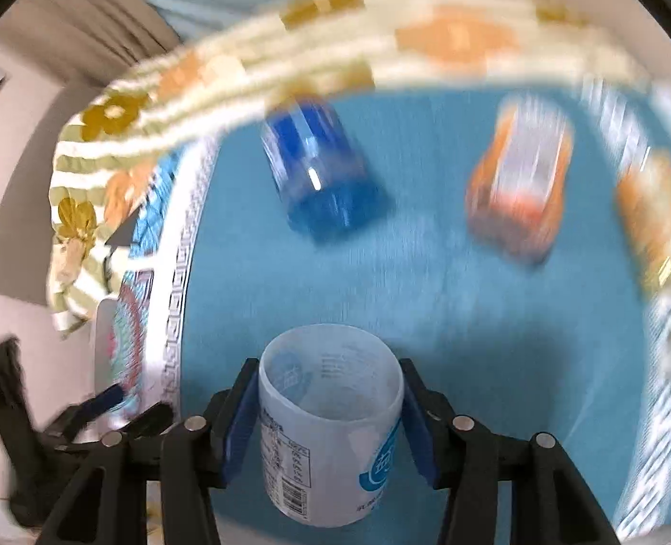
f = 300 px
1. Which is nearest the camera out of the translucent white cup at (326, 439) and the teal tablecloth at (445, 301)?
translucent white cup
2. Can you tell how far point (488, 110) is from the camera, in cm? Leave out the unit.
20.3
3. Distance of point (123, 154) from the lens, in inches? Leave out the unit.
29.3
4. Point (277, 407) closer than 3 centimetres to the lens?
no
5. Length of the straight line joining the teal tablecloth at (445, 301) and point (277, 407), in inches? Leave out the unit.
5.1
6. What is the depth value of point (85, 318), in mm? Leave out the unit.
732
